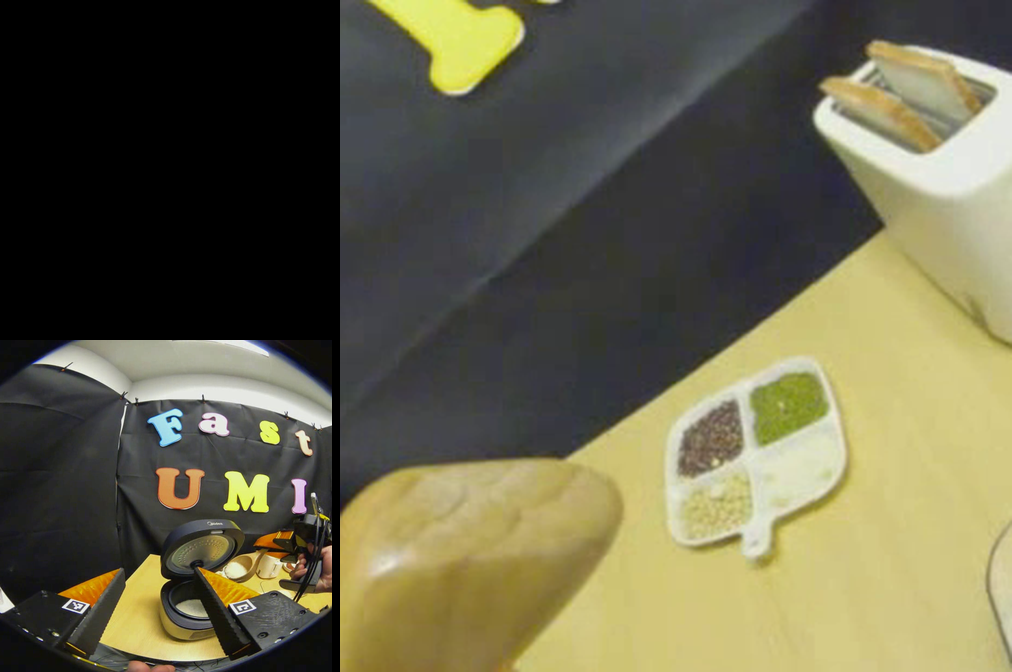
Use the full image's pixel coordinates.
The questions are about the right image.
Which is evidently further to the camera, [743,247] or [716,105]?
[743,247]

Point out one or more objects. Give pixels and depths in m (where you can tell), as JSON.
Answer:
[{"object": "wooden spoon", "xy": [449, 604], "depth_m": 0.069}, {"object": "white toaster", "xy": [971, 190]}]

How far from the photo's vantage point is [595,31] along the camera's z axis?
24.69 inches

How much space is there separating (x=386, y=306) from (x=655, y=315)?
0.288 m

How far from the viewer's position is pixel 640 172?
68.6cm

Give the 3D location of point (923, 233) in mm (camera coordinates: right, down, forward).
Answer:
(207, -90, 525)

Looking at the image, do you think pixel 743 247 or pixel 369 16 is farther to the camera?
pixel 743 247

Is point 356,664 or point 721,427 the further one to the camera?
point 721,427

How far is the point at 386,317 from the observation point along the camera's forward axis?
683 millimetres

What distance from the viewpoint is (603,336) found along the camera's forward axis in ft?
2.461

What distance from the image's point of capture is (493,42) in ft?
2.006

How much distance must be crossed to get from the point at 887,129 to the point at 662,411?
0.398 meters

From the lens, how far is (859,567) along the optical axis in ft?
1.466

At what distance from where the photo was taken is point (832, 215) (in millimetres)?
751

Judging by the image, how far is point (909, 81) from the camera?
0.502 m

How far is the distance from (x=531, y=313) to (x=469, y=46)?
0.319m

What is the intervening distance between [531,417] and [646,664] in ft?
1.220

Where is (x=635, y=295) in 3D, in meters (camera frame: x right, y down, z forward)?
(-0.042, -0.047, 0.740)
